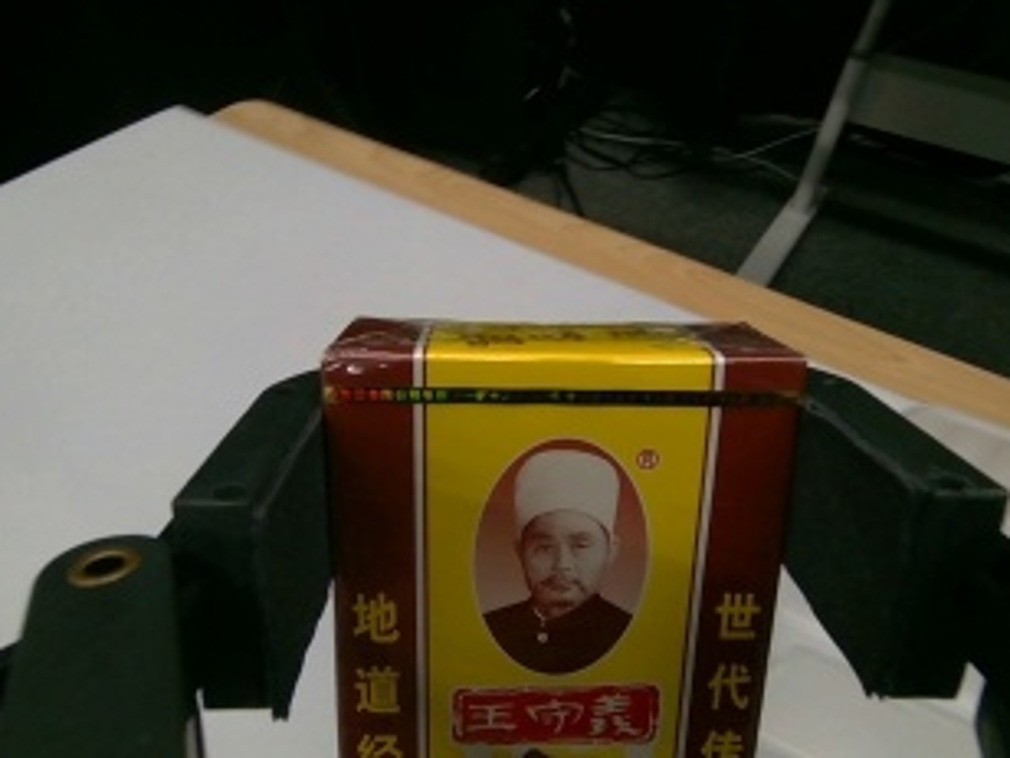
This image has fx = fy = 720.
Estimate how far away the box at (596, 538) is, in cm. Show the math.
Physical size ≈ 5.6 cm
Edges: (336, 538), (782, 538)
Size in pixels = 782 − 336 = 446 px
Distance from the camera = focal length × physical size ÷ size in pixels = 720 × 5.6 ÷ 446 = 9.0 cm
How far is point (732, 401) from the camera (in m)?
0.085
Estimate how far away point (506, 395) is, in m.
0.084
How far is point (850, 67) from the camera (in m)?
1.380
